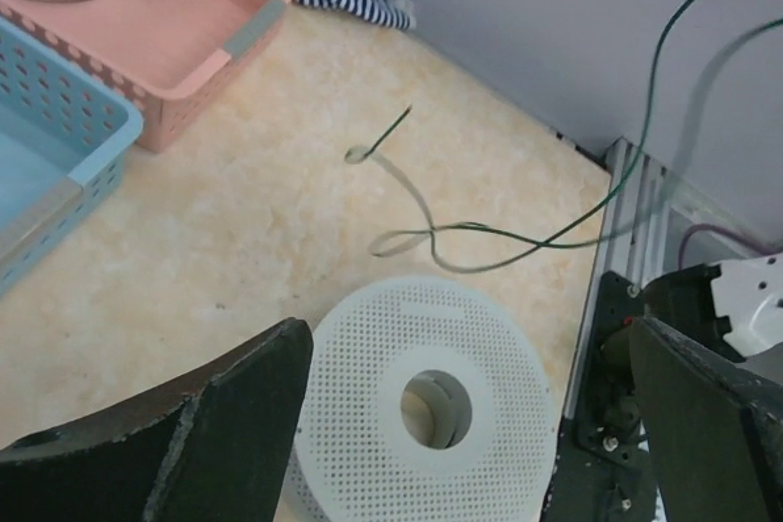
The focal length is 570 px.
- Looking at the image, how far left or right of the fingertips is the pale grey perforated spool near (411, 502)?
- left 3.6 cm
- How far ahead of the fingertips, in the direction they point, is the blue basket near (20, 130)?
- around 24.1 cm
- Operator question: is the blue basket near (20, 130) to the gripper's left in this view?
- yes
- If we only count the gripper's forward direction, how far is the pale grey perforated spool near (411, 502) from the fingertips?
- around 3.1 cm
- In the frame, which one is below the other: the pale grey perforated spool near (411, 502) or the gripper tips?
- the pale grey perforated spool near (411, 502)
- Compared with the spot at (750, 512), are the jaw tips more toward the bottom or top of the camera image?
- top
